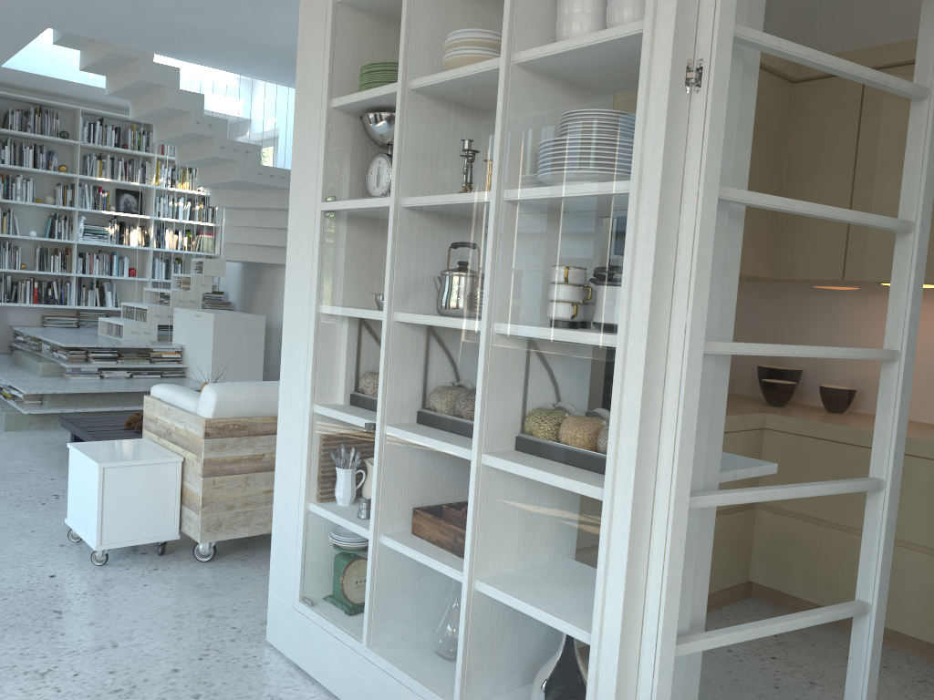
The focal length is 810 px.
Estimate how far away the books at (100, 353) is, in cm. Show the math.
Opposite edges: (88, 353), (116, 354)
Physical span: about 26.2 cm
Apparent span = sqrt((116 - 88)^2 + (354 - 353)^2) = 28 px
Distance = focal length * physical span / apparent span = 810 * 26.2 / 28 = 757.9 cm
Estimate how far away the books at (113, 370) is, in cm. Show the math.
Opposite edges: (98, 369), (126, 369)
Physical span: about 26.7 cm
Apparent span = 126 - 98 = 28 px
Distance = focal length * physical span / apparent span = 810 * 26.7 / 28 = 772.4 cm
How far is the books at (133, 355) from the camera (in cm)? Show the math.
Opposite edges: (117, 355), (148, 355)
Physical span: about 29.6 cm
Apparent span = 148 - 117 = 31 px
Distance = focal length * physical span / apparent span = 810 * 29.6 / 31 = 773.4 cm
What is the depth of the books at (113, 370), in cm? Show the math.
Opposite edges: (98, 370), (128, 370)
Physical span: about 28.5 cm
Apparent span = 128 - 98 = 30 px
Distance = focal length * physical span / apparent span = 810 * 28.5 / 30 = 769.5 cm
